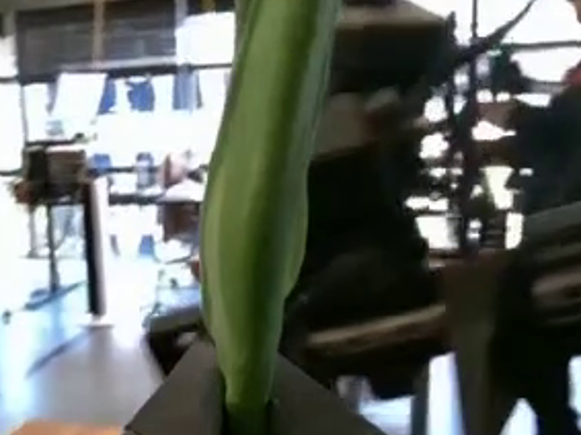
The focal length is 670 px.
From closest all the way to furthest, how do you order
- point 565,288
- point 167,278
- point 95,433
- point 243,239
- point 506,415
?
point 243,239, point 506,415, point 565,288, point 95,433, point 167,278

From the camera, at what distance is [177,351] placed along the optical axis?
10.53 inches

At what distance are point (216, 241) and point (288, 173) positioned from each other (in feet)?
0.04

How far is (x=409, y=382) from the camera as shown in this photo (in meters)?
0.27

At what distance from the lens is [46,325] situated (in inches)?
155.34

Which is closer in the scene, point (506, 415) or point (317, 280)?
point (506, 415)

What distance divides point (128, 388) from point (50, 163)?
1.85 m

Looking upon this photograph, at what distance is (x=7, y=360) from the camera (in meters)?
3.35

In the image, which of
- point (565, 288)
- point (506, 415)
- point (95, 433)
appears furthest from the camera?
point (95, 433)

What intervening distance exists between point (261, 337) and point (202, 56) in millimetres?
5035

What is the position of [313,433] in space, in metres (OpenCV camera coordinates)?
(0.002, 0.024, 0.074)

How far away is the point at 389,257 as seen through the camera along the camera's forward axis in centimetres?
27.3

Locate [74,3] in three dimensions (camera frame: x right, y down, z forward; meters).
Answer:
(-1.620, -1.611, 4.896)

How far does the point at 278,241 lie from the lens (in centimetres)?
8.7

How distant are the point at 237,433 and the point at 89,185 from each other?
13.904 feet

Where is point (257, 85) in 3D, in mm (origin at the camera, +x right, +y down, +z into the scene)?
(-5, -17, 87)

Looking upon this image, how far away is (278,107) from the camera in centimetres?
8.6

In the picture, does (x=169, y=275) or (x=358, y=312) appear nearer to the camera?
(x=358, y=312)

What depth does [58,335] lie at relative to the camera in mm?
3779

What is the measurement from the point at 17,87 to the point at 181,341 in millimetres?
5112

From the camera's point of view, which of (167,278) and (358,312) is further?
(167,278)

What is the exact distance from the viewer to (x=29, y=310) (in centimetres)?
421.9

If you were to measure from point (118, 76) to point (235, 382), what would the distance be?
195.76 inches
